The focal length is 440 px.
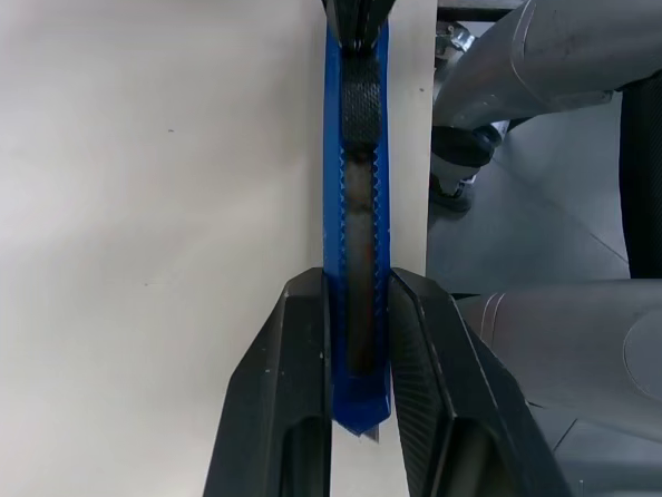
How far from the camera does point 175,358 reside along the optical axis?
104 mm

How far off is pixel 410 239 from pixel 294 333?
5.2 centimetres

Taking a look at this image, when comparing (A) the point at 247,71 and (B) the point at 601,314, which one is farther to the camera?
(B) the point at 601,314

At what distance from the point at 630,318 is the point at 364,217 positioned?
23.9 centimetres

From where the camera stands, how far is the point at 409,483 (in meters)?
0.075

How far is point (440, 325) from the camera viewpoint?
0.231 ft

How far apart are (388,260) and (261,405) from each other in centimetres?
4.5

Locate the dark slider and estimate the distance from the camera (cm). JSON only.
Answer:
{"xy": [360, 107], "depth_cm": 9.7}

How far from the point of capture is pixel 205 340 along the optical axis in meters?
0.105

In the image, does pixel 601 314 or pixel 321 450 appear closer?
pixel 321 450

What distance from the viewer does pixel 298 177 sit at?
11.0cm

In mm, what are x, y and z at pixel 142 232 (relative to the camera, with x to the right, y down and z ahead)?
(-47, -4, 108)

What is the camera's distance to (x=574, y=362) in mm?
289

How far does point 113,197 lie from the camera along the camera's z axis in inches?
4.30

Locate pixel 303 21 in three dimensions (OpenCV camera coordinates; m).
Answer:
(-0.007, -0.060, 0.115)

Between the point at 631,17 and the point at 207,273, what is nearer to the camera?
the point at 207,273

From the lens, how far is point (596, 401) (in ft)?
0.919
